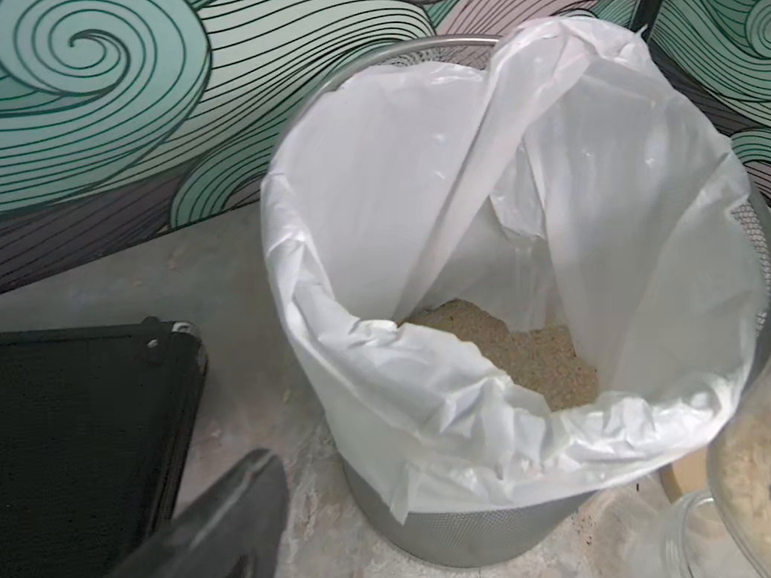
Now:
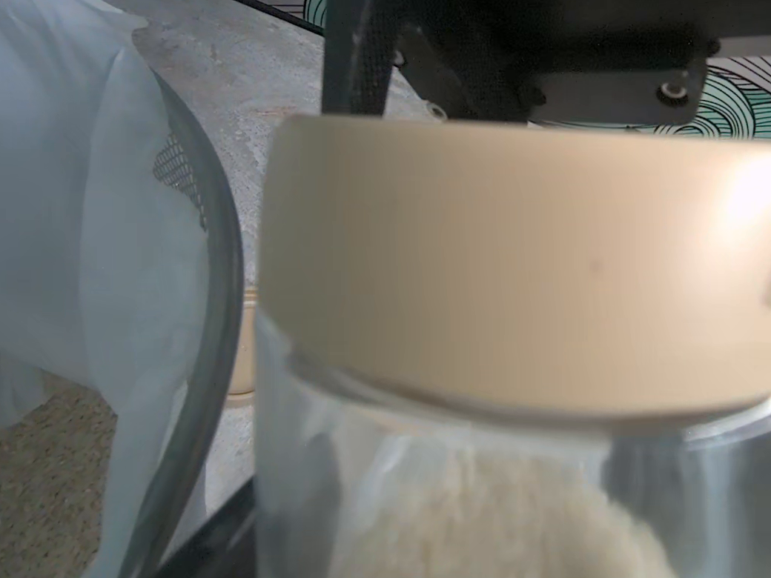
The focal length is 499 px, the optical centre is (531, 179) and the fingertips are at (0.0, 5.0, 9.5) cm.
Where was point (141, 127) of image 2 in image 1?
[732, 192]
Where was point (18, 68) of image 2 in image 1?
[666, 149]
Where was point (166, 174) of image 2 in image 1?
[737, 216]
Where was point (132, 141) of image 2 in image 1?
[725, 197]
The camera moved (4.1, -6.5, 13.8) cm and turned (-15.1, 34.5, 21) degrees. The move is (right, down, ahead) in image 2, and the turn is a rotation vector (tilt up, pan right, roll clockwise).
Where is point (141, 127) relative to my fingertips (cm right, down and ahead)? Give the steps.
Same point in image 1: (732, 192)
Lens distortion: small
Without the rotation = (732, 192) rotated by (15.1, -34.5, -21) degrees = (392, 42)
Parallax in x = 392 − 141 = 251 px
Pixels from centre = 392 − 531 = -139 px
Depth = (focal length × move right − pixels from centre × move ahead) ÷ parallax = (499 × 4.1 − (-139) × 13.8) ÷ 251 = (2045.9 − (-1918.2)) ÷ 251 = 3964.1 ÷ 251 = 15.8 cm
Right of the camera ≈ -12.4 cm
Down from the camera ≈ -1.5 cm
Offset = (right, down, depth) − fingertips = (-12.4, -1.5, 15.8) − (0.0, 5.0, 9.5) = (-12.4, -6.5, 6.3) cm
Between the fingers? no
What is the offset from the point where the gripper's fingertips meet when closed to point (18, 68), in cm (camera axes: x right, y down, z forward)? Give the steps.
Same point in image 1: (666, 149)
Lens distortion: small
Without the rotation = (666, 149) rotated by (15.1, -34.5, -21) degrees = (310, 15)
Parallax in x = 310 − 18 = 292 px
Pixels from centre = 310 − 531 = -221 px
Depth = (focal length × move right − pixels from centre × move ahead) ÷ parallax = (499 × 4.1 − (-221) × 13.8) ÷ 292 = (2045.9 − (-3049.8)) ÷ 292 = 5095.7 ÷ 292 = 17.5 cm
Right of the camera ≈ -18.1 cm
Down from the camera ≈ -3.7 cm
Offset = (right, down, depth) − fingertips = (-18.1, -3.7, 17.5) − (0.0, 5.0, 9.5) = (-18.1, -8.7, 8.0) cm
Between the fingers? no
